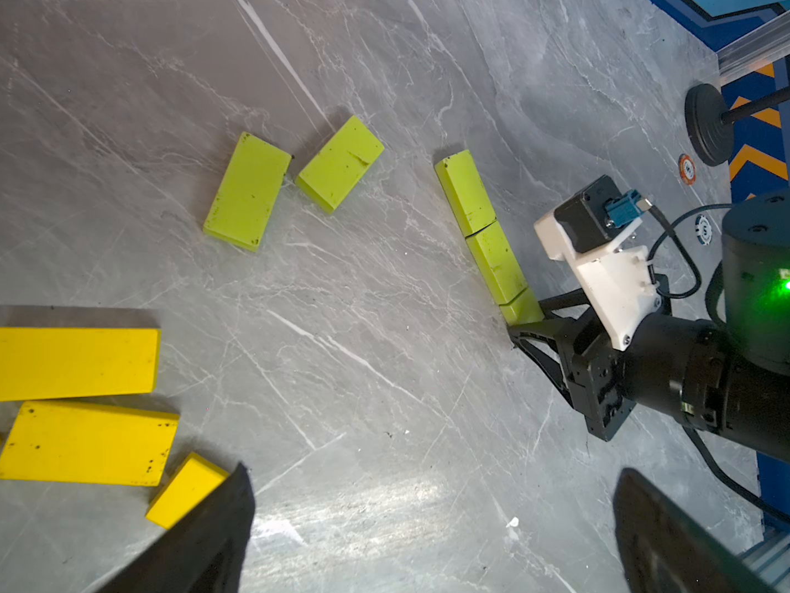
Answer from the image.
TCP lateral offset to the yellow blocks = 16.9 cm left
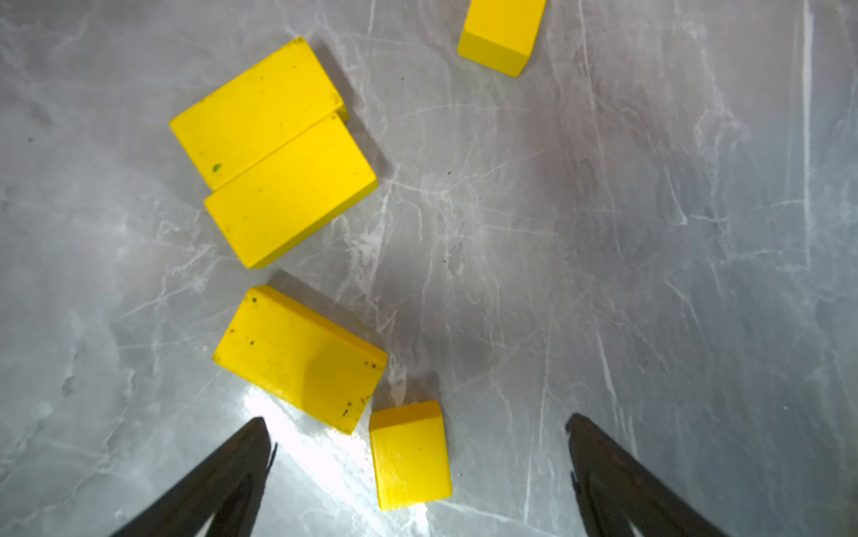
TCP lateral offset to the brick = 4.7 cm left
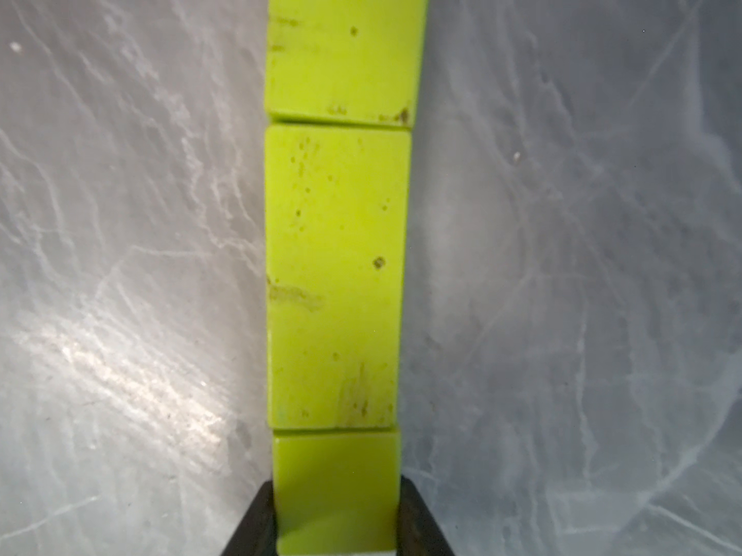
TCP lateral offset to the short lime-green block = 0.1 cm left
